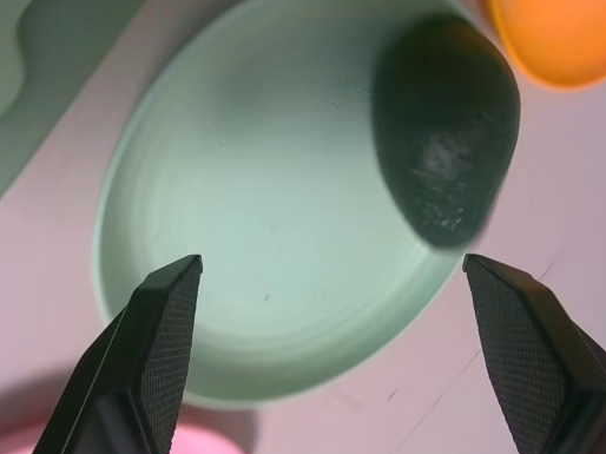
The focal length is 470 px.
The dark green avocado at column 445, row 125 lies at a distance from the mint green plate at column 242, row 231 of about 91 mm.
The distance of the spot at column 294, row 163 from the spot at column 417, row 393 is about 234 mm.
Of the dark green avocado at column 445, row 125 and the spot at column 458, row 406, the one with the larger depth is the spot at column 458, row 406.
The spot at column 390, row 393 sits 326 mm from the camera.
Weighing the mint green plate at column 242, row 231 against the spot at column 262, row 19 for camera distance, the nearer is the spot at column 262, row 19.
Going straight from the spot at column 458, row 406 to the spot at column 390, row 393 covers 102 mm.
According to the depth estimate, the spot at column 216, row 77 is 161 mm from the camera.
